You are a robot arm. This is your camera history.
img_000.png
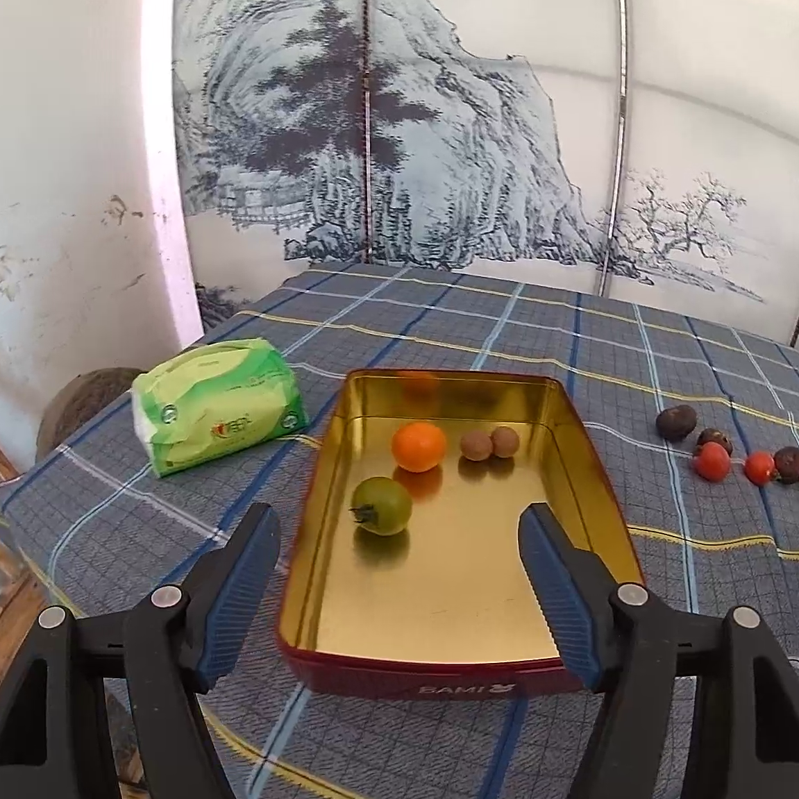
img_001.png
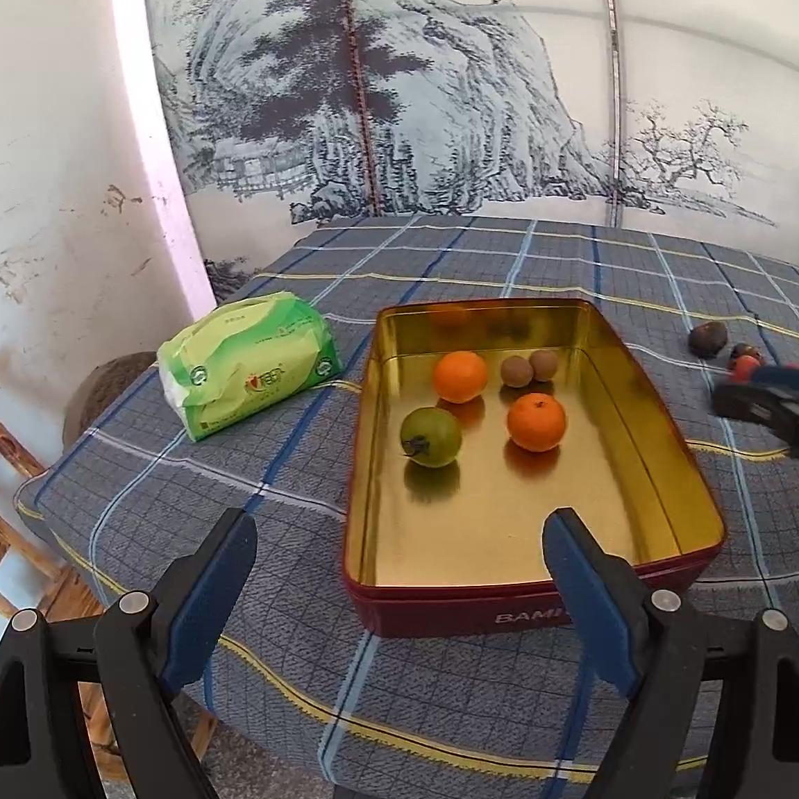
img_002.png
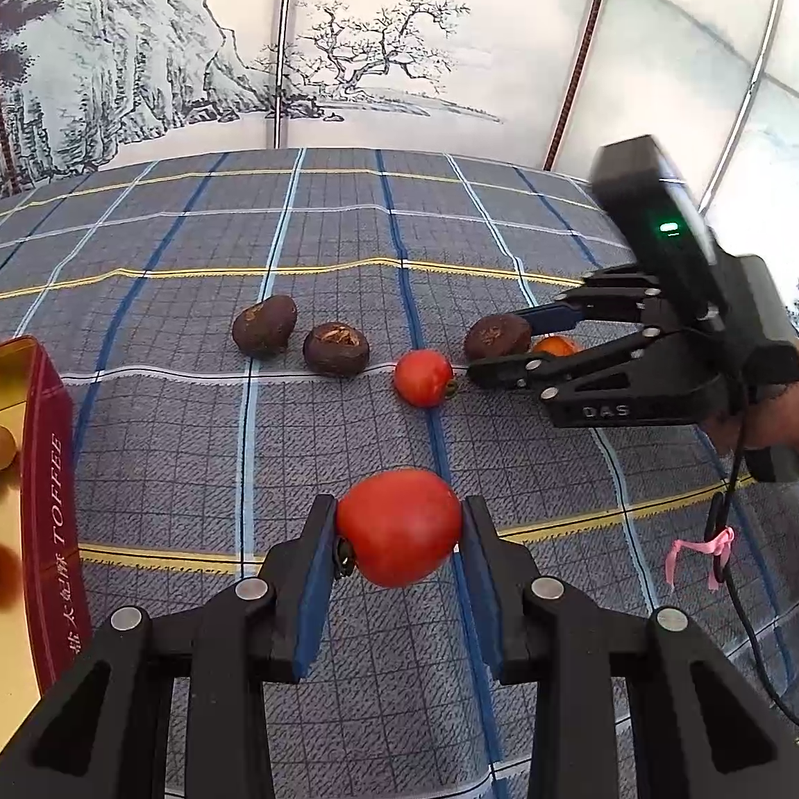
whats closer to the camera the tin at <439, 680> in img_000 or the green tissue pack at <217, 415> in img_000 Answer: Looks like the tin.
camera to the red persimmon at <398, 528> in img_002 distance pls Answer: That's 10.4 cm.
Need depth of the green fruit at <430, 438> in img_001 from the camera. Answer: Somewhere near 24.6 cm.
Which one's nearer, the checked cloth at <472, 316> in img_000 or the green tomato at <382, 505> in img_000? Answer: The green tomato.
